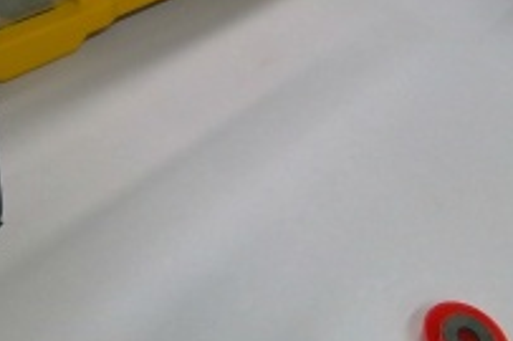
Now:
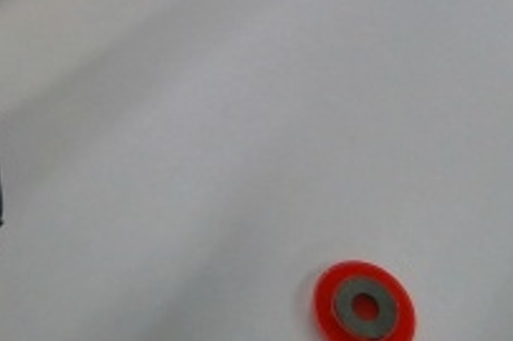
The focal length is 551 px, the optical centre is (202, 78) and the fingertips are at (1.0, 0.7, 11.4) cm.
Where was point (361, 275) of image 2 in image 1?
[461, 312]
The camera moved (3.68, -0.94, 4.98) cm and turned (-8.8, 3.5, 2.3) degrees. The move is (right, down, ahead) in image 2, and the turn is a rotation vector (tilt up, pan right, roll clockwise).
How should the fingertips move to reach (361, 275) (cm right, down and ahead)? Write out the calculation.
In image 1: (461, 312)
Lens distortion: small
With the camera's turn undone = (461, 312) rotated by (8.8, -3.5, -2.3) degrees = (416, 204)
Parallax in y = 204 - 275 = -71 px
Pixels from centre = 204 - 78 = 126 px
Depth = (focal length * move down - pixels from centre * move ahead) / parallax = (551 * (-0.94) - 126 * 4.98) / (-71) = (-517.94 - 627.48) / (-71) = -1145.42 / (-71) = 16.1 cm
Right of the camera = (x - centre x) * depth / focal length = (361 - 202) * 16.1 / 551 = 4.6 cm
Down from the camera = (y - centre y) * depth / focal length = (275 - 78) * 16.1 / 551 = 5.8 cm
From the fingertips = (right, down, depth) - fingertips = (4.6, 5.8, 16.1) - (1.0, 0.7, 11.4) = (3.6, 5.1, 4.7) cm
Between the fingers? no
